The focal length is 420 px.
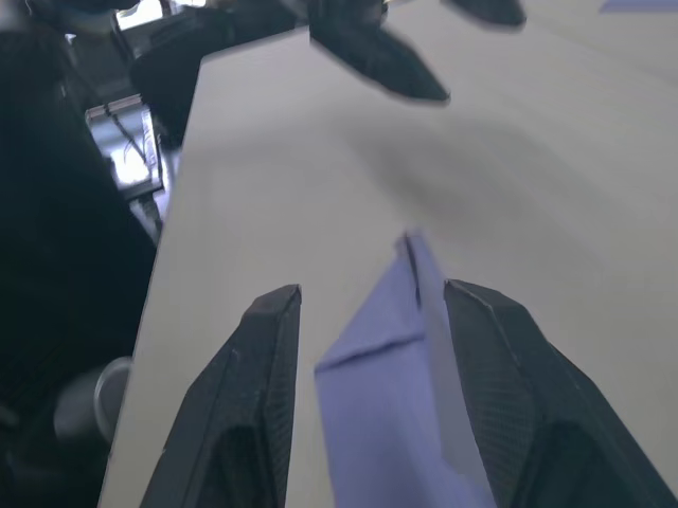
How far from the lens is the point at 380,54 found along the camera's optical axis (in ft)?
0.709

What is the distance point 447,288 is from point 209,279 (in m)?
0.170

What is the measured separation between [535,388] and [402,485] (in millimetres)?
98

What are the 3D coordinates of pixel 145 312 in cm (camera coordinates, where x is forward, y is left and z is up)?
(23.1, 10.9, -3.5)

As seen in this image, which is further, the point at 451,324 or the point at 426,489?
the point at 426,489

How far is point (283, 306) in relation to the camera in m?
0.082

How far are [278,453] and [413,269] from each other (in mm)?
152

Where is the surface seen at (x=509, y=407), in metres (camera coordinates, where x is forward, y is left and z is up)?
(0.065, -0.027, -0.025)

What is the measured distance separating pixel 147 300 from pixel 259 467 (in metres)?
0.203

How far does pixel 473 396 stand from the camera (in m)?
0.081

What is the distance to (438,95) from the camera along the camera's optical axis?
0.692ft

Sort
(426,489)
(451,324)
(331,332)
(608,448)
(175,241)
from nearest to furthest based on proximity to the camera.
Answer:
1. (608,448)
2. (451,324)
3. (426,489)
4. (331,332)
5. (175,241)

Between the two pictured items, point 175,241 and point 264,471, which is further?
point 175,241

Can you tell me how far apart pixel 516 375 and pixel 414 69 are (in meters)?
0.186

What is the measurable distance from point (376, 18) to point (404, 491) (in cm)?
22.2

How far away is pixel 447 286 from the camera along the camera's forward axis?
0.100 m

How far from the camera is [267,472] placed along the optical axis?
6.2 cm

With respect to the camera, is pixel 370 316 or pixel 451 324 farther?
pixel 370 316

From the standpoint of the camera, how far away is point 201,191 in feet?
1.014

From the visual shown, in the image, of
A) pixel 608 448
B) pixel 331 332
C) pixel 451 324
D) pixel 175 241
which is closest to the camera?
pixel 608 448

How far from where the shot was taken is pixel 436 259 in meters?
0.210

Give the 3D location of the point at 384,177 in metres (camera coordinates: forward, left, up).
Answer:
(0.274, -0.030, 0.049)

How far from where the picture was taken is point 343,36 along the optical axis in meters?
0.221
